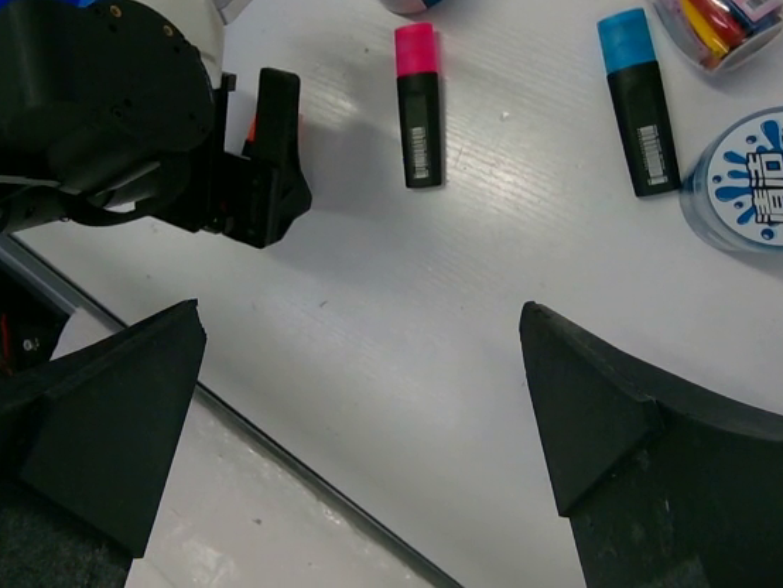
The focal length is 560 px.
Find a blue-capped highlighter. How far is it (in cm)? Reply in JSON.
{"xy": [631, 64], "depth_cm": 30.8}
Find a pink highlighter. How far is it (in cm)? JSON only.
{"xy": [414, 40], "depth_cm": 35.6}
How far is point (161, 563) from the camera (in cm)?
44.3
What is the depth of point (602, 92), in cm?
32.9
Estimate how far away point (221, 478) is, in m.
0.419
